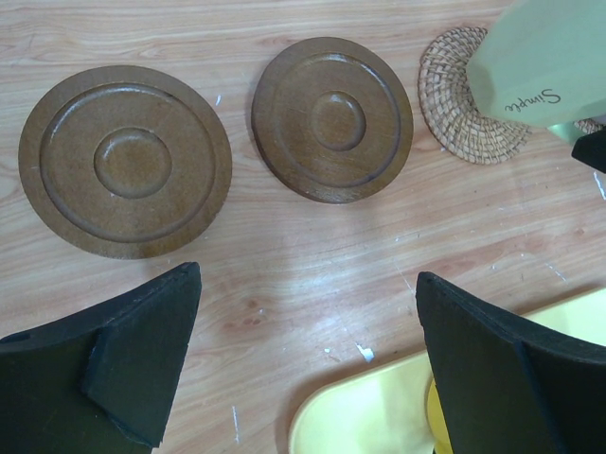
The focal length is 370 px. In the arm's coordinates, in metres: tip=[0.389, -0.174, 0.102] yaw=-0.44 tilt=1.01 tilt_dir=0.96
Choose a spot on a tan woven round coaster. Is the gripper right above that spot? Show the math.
Tan woven round coaster: at (478, 139)
Where the gripper would land: (272, 274)
Gap right in the image ≈ 0.151 m
Gap up in the image ≈ 0.103 m
Image right, in the arm's axes = (cos(yaw), sin(yaw)) = (cos(-0.44), sin(-0.44)) = (0.905, -0.426)
Image up, in the arm's axes = (-sin(yaw), cos(yaw)) = (0.426, 0.905)
Move = gap right · image right + gap up · image up = 0.151 · (0.905, -0.426) + 0.103 · (0.426, 0.905) = (0.181, 0.029) m
Target = tip + move = (0.389, -0.174) + (0.181, 0.029) = (0.570, -0.145) m
Length of the move = √(0.181² + 0.029²) = 0.183 m
Lined up (within 0.02 m)? 0.183 ≥ 0.02, so no
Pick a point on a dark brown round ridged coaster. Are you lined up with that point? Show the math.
Dark brown round ridged coaster: at (125, 153)
Where the gripper would land: (272, 274)
Gap right in the image ≈ -0.088 m
Gap up in the image ≈ 0.067 m
Image right, in the arm's axes = (cos(yaw), sin(yaw)) = (cos(-0.44), sin(-0.44)) = (0.905, -0.426)
Image up, in the arm's axes = (-sin(yaw), cos(yaw)) = (0.426, 0.905)
Move = gap right · image right + gap up · image up = -0.088 · (0.905, -0.426) + 0.067 · (0.426, 0.905) = (-0.051, 0.098) m
Target = tip + move = (0.389, -0.174) + (-0.051, 0.098) = (0.338, -0.076) m
Length of the move = √((-0.051)² + 0.098²) = 0.110 m
Lined up (within 0.02 m)? 0.110 ≥ 0.02, so no
